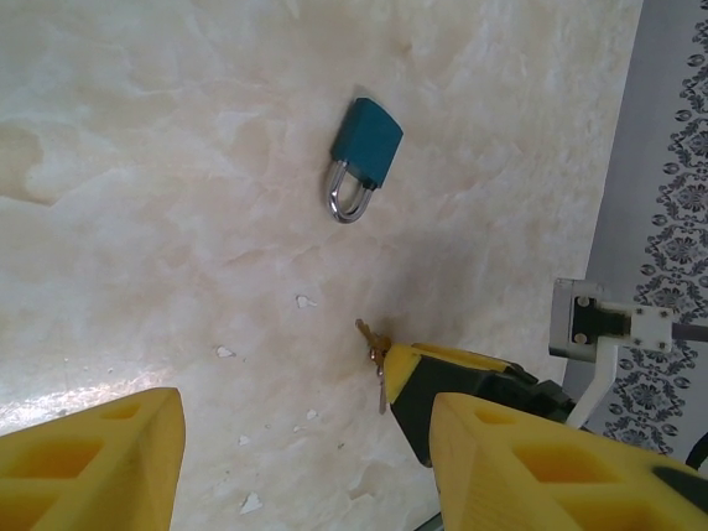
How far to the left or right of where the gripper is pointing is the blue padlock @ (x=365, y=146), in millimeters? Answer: 30 to the right
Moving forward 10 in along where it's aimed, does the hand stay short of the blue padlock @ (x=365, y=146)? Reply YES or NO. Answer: NO
